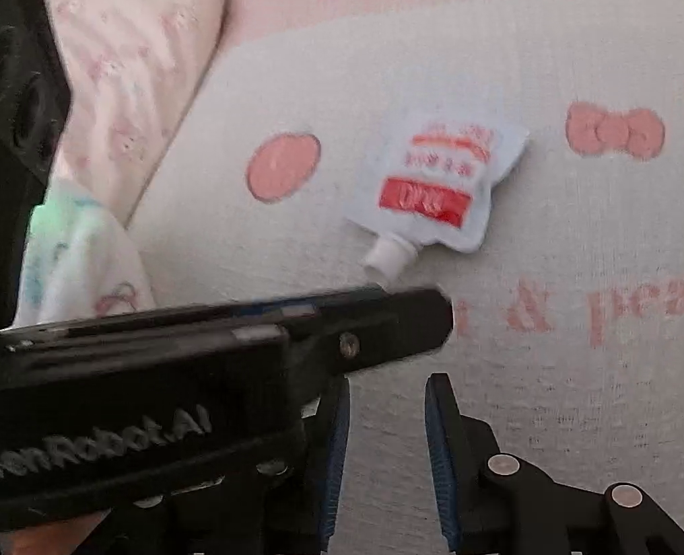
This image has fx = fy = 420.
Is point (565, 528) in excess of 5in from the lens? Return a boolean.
false

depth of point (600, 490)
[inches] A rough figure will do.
7

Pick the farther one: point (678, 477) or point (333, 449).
point (678, 477)

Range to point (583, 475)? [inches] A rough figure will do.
7

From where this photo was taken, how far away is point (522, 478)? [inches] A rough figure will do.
3

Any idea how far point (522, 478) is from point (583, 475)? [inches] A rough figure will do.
6

